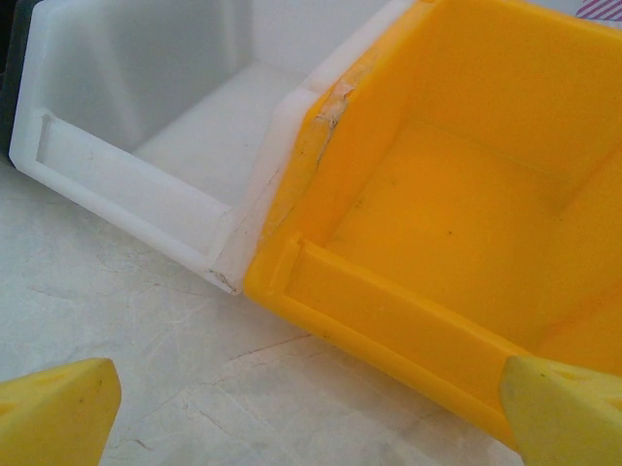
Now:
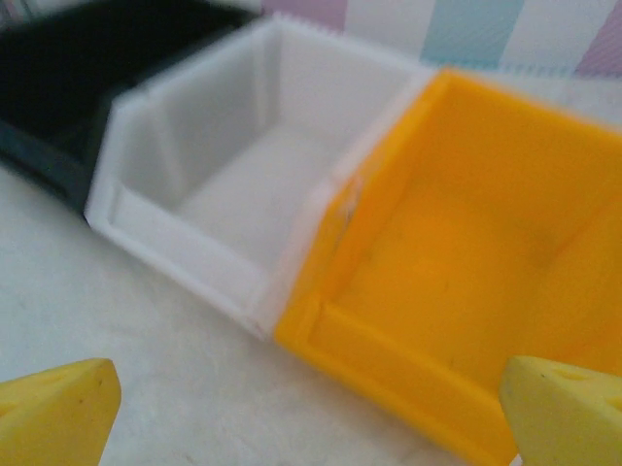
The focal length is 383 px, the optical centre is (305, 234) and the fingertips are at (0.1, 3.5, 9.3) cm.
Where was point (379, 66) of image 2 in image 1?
out of view
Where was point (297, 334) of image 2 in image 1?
[272, 283]
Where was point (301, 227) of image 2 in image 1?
[273, 142]
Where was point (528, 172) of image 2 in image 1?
[539, 99]
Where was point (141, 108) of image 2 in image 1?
[71, 10]
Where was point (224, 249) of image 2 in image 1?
[178, 182]
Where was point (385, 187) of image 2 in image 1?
[376, 108]
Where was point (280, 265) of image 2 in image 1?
[248, 194]
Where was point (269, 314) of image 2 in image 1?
[237, 259]
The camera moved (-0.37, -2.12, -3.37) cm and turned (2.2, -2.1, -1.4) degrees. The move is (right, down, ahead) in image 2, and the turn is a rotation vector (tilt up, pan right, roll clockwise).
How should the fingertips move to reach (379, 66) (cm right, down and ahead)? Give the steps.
Same point in image 1: out of view, so can't triangulate
Estimated depth: about 24.2 cm
Right of the camera = (x - centre x) * depth / focal length = (379 - 305) * 24.2 / 383 = 4.7 cm
Down from the camera = (y - centre y) * depth / focal length = (66 - 234) * 24.2 / 383 = -10.6 cm
Offset = (right, down, depth) - fingertips = (4.7, -10.6, 24.2) - (0.1, 3.5, 9.3) = (4.6, -14.1, 14.9) cm
Is that point where the fingertips would close? no
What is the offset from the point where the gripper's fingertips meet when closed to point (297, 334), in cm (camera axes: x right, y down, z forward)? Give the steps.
Same point in image 1: (272, 283)
Lens distortion: small
Corrected for the turn = (272, 283) rotated by (-2.2, 2.1, 1.4) degrees = (285, 297)
Disparity in y = 297 - 334 = -37 px
Pixels from centre = 297 - 234 = 63 px
Depth = (focal length * move down - pixels from centre * move ahead) / disparity = (383 * (-2.12) - 63 * (-3.37)) / (-37) = (-811.96 - (-212.31)) / (-37) = -599.65 / (-37) = 16.2 cm
Right of the camera = (x - centre x) * depth / focal length = (297 - 305) * 16.2 / 383 = -0.3 cm
Down from the camera = (y - centre y) * depth / focal length = (334 - 234) * 16.2 / 383 = 4.2 cm
Offset = (right, down, depth) - fingertips = (-0.3, 4.2, 16.2) - (0.1, 3.5, 9.3) = (-0.4, 0.7, 6.9) cm
Is that point where the fingertips would close? no
